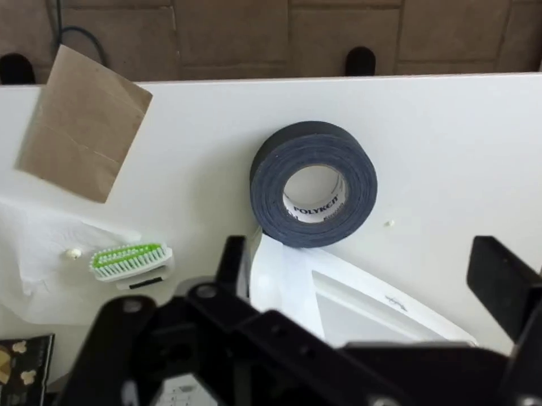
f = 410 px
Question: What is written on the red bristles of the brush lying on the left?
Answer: The bristles are green and white, not red.

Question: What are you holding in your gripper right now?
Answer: I don't appear to be holding anything; my jaws look open and empty.

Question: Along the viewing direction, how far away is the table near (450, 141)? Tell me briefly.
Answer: Its depth is about 20.9 inches.

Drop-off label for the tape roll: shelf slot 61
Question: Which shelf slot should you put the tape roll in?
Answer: The tape roll should go in shelf slot 61.

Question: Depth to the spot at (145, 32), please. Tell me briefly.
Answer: 44.9 inches.

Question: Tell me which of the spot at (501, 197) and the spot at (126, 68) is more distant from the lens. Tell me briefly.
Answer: The spot at (126, 68) is further away.

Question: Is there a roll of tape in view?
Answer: Yes, a dark roll of tape is lying on the white surface.

